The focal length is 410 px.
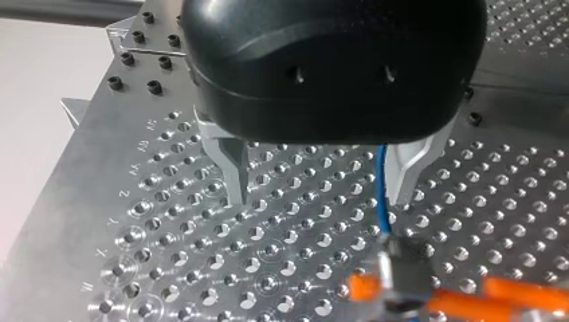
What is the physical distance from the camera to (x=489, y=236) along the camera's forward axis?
0.247 m

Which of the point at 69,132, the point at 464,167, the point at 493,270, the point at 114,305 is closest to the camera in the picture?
the point at 114,305

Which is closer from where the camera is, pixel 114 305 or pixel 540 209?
pixel 114 305

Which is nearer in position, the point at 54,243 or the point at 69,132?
the point at 54,243

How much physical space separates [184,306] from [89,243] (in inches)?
2.65

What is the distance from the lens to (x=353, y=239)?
0.789ft

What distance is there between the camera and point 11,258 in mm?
220

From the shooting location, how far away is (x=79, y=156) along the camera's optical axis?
0.265m

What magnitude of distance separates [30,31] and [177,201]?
28.6 cm

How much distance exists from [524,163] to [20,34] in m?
0.458

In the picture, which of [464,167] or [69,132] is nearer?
[464,167]

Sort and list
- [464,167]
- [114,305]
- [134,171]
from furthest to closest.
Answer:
[464,167]
[134,171]
[114,305]

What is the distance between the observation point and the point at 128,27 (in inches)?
15.20

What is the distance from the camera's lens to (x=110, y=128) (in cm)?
28.3

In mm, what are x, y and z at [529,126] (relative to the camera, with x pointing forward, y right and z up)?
(311, 183, 36)

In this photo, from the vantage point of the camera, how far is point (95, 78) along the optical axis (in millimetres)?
363

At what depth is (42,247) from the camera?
22.5 centimetres

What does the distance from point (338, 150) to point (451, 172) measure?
0.077 meters

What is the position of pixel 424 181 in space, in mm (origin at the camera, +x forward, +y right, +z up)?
(271, 90, -5)

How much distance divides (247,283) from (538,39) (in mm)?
362

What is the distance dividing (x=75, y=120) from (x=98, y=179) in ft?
0.257

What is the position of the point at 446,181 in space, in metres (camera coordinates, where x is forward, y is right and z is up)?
(0.273, 0.105, -0.005)

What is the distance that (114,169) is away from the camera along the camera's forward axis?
261 mm
